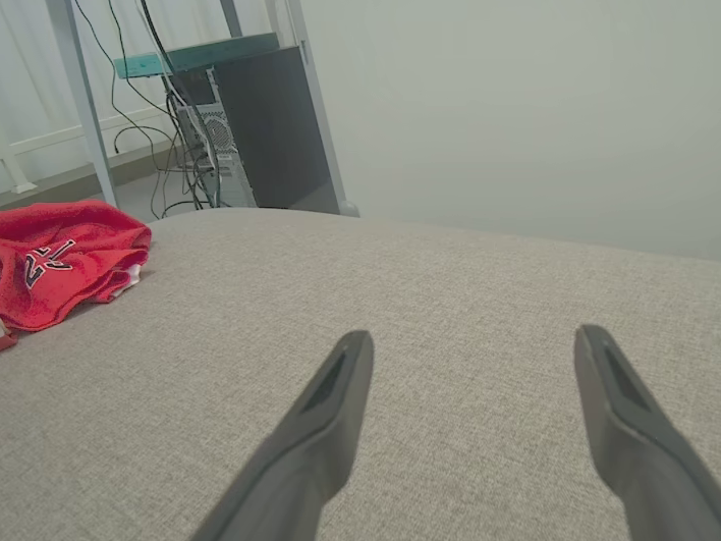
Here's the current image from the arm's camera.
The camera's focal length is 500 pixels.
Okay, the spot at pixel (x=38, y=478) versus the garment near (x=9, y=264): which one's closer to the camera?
The nearer one is the spot at pixel (x=38, y=478).
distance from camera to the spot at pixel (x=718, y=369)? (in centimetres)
19.5 centimetres from the camera.
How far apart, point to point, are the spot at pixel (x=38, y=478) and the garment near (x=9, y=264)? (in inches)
Around 7.9 inches, point to point.
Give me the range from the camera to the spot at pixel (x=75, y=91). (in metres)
About 1.566 metres.
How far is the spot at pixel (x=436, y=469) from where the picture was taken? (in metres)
Maybe 0.186 metres.
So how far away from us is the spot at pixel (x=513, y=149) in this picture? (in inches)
The spot at pixel (x=513, y=149) sits about 26.9 inches away.
